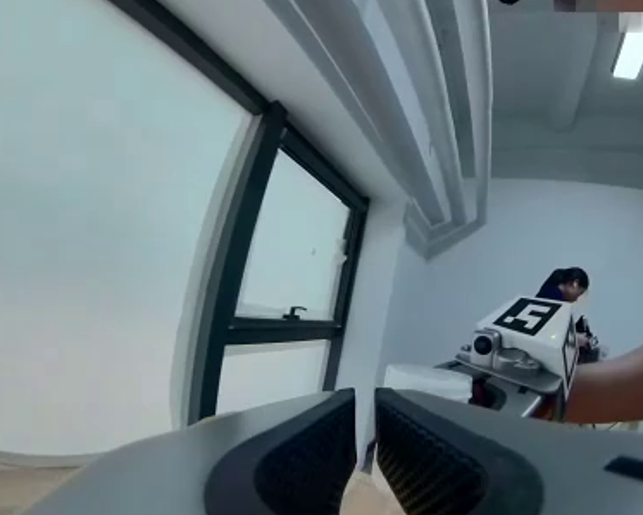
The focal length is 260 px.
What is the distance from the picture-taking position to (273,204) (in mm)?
1139

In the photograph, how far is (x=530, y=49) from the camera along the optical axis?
1382 millimetres

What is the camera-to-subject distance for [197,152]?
843 millimetres

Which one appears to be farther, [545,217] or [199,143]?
[545,217]

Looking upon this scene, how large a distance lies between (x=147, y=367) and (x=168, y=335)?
0.126 m

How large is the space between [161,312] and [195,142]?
0.575m

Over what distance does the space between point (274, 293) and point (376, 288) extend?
64.8 cm

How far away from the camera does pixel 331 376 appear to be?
1557 mm

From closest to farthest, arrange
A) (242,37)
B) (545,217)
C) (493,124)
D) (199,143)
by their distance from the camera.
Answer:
(242,37) → (199,143) → (545,217) → (493,124)

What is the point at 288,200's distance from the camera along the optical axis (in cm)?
121.6

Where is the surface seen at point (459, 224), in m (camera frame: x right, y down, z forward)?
(1.318, -0.324, 2.268)

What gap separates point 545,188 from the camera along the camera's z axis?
187.0 centimetres

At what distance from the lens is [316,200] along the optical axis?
4.575 feet

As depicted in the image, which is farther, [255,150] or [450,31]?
[450,31]

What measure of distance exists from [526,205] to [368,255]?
1.694 m

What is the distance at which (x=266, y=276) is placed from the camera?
114.8cm

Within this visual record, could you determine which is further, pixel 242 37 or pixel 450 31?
pixel 450 31

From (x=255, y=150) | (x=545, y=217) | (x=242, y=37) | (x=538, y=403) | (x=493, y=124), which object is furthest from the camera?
(x=493, y=124)

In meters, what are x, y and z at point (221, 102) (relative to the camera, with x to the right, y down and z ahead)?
(-0.387, -0.574, 0.883)

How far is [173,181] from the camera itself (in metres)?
0.789

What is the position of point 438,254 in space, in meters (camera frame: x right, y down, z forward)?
(1.115, -0.035, 2.317)

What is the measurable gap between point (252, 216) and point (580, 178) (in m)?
2.834

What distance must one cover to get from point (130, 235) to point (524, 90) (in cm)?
314.2
